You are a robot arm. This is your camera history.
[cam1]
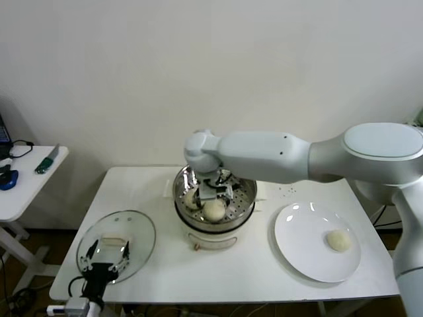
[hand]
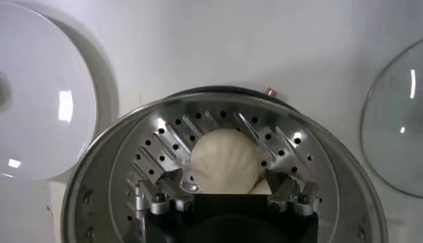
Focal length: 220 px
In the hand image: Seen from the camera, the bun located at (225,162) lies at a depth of 0.24 metres.
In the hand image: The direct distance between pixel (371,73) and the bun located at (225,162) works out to 0.31 metres.
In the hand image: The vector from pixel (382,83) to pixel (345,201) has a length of 0.24 metres.
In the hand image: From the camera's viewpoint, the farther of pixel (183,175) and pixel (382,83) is pixel (382,83).
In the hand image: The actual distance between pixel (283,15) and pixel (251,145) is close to 0.23 metres.
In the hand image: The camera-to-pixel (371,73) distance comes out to 0.36 metres.
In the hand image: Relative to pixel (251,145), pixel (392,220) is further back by 0.16 metres.
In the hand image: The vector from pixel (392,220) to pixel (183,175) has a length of 0.42 metres.
